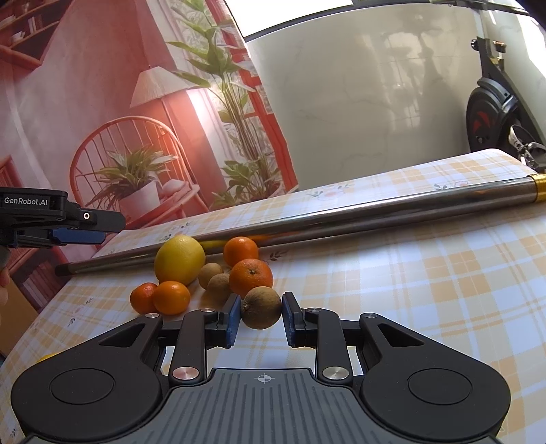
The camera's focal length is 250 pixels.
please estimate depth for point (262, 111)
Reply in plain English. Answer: In this image, the depth of point (262, 111) is roughly 103.6 cm.
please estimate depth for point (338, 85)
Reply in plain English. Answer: In this image, the depth of point (338, 85) is roughly 104.0 cm.
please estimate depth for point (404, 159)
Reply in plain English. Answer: In this image, the depth of point (404, 159) is roughly 114.6 cm.
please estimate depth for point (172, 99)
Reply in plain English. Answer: In this image, the depth of point (172, 99) is roughly 76.4 cm.
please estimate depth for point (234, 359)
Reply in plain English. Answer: In this image, the depth of point (234, 359) is roughly 17.5 cm.
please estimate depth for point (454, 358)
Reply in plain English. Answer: In this image, the depth of point (454, 358) is roughly 5.1 cm.
